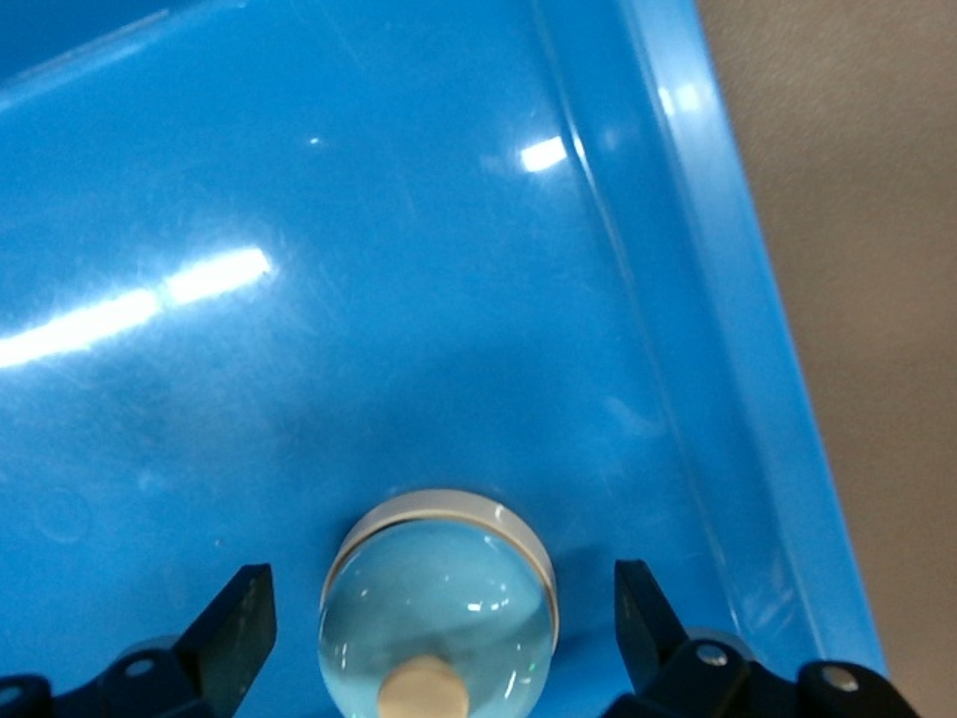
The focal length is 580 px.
Euclidean distance to the pale blue domed bell from fingertips = 3.5 cm
